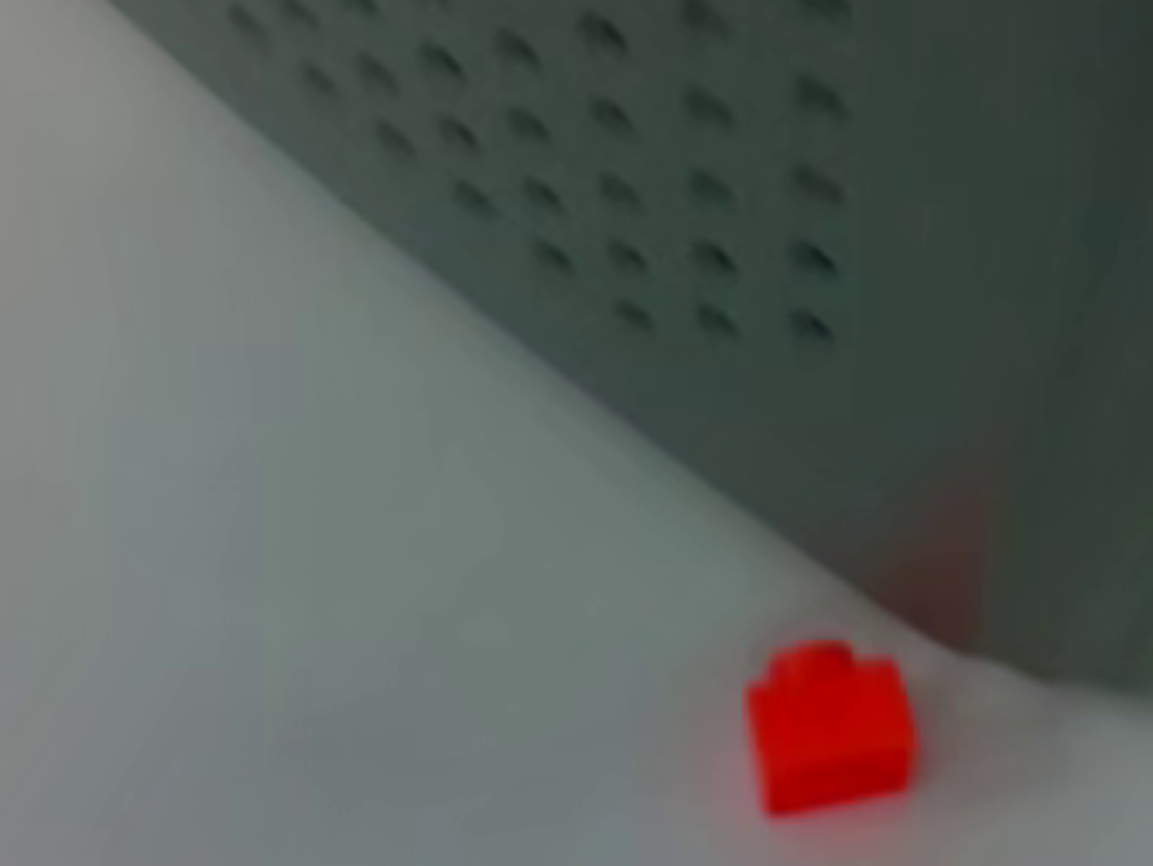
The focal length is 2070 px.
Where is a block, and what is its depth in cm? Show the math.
Position in the image: (836, 727)
Opposite edges: (752, 736), (910, 710)
Size in the image = sqrt((910 - 752)^2 + (736 - 710)^2) = 160 px
True size: about 1.6 cm
Depth = focal length * true size / size in the image = 2070 * 1.6 / 160 = 20.7 cm
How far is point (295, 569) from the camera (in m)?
0.242
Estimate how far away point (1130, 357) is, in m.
0.145
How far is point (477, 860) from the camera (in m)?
0.227
